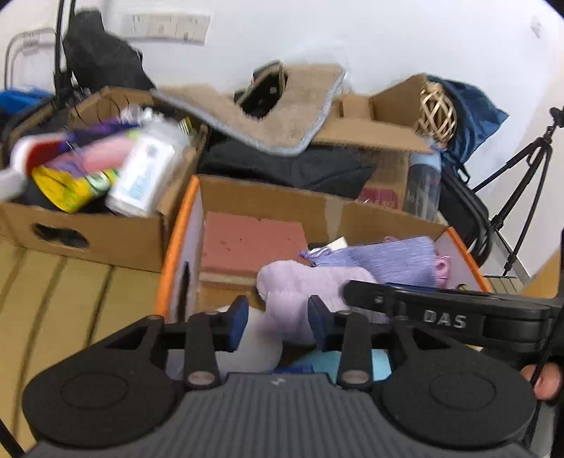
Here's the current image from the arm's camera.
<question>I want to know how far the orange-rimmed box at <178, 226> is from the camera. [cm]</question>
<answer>17.8 cm</answer>
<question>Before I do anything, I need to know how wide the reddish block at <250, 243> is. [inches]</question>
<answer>3.5 in</answer>
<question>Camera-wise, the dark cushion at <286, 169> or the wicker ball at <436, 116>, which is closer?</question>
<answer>the dark cushion</answer>
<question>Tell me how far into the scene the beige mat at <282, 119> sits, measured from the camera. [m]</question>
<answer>0.348 m</answer>
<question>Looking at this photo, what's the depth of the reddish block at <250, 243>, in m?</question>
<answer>0.237 m</answer>
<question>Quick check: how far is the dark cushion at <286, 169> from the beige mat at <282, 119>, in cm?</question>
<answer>11.1 cm</answer>
